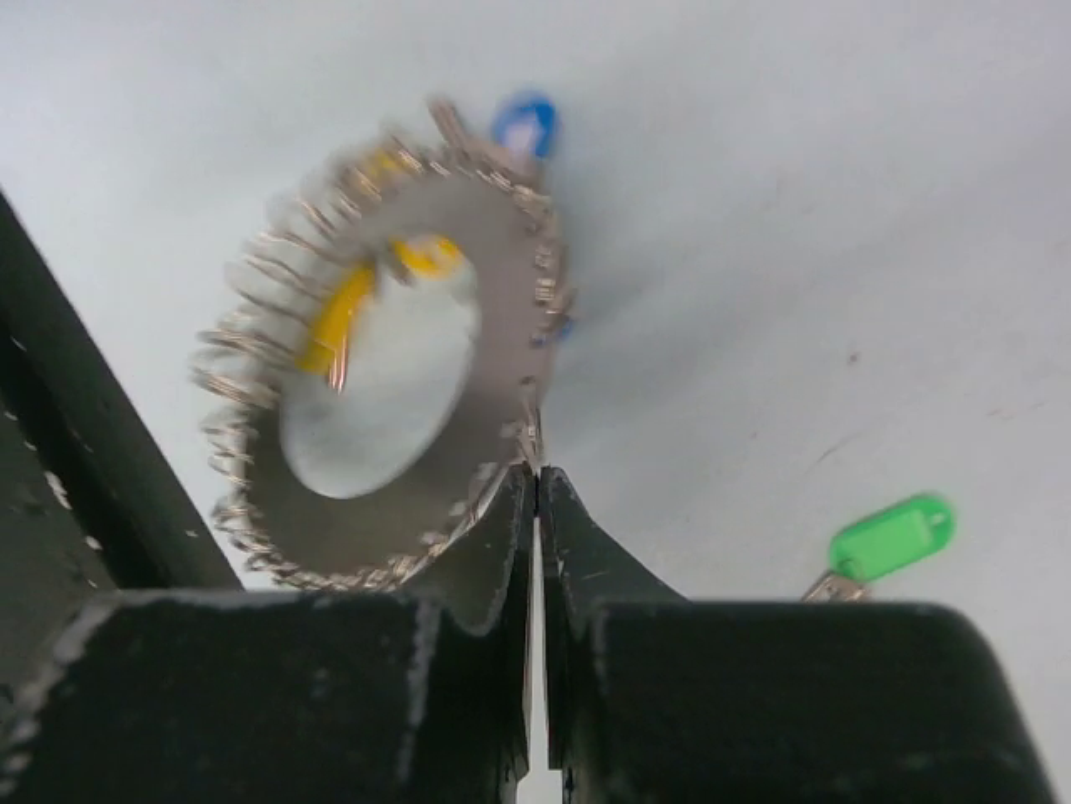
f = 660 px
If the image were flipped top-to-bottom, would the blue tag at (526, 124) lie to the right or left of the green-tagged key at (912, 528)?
left
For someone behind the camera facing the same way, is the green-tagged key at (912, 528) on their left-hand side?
no
